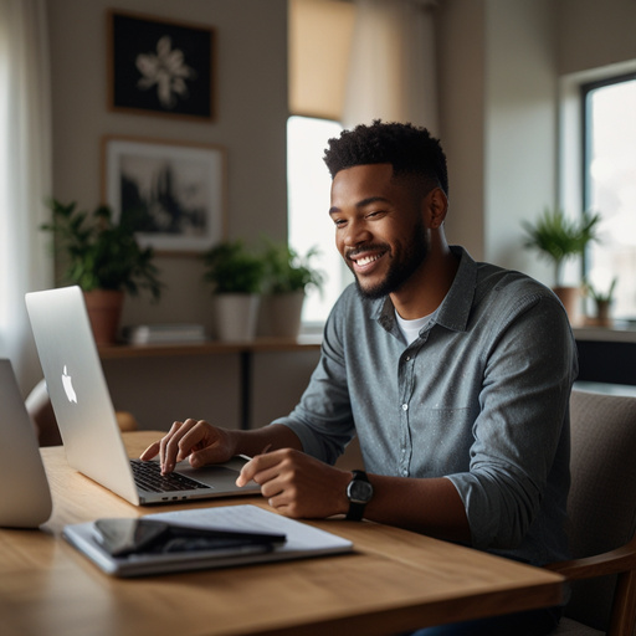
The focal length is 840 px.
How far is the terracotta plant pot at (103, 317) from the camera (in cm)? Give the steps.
Edges: (101, 289), (101, 346)
Real size parallel to the image plane ≈ 24.8 cm
Apparent size = 346 − 289 = 57 px
Distance from the camera = focal length × real size ÷ apparent size = 840 × 24.8 ÷ 57 = 365.5 cm
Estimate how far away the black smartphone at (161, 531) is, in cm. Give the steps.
Edges: (100, 544), (285, 535)
Real size parallel to the image plane ≈ 20.0 cm
Apparent size = √((285 − 100)² + (544 − 535)²) = 185 px
Distance from the camera = focal length × real size ÷ apparent size = 840 × 20.0 ÷ 185 = 90.8 cm
